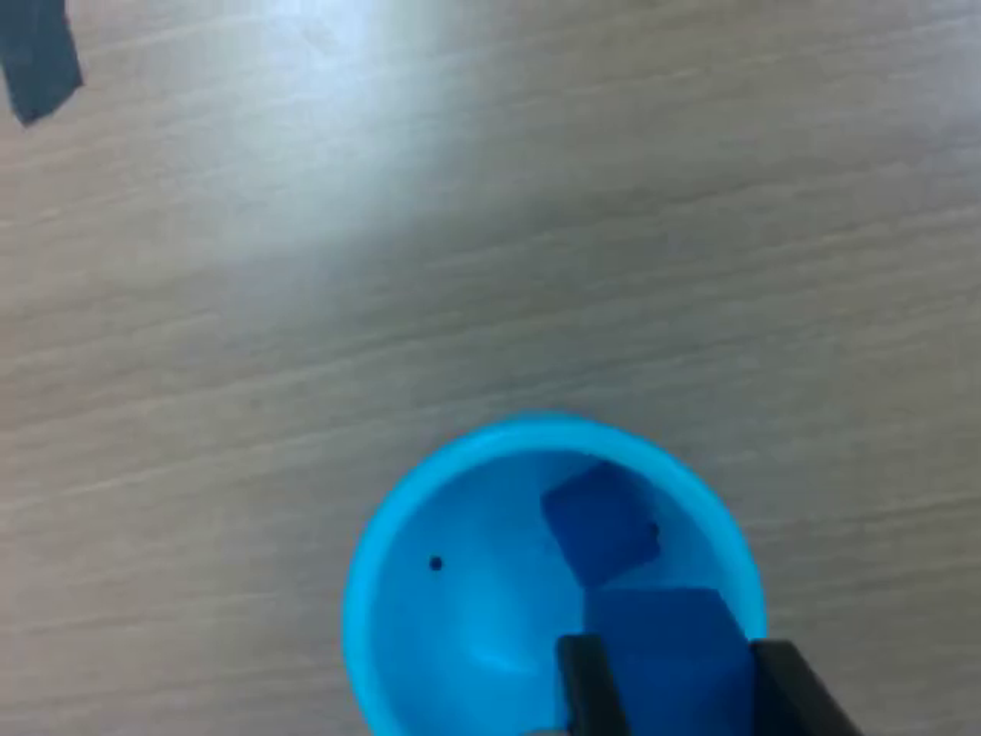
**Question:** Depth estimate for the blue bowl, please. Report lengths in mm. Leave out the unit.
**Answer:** 291

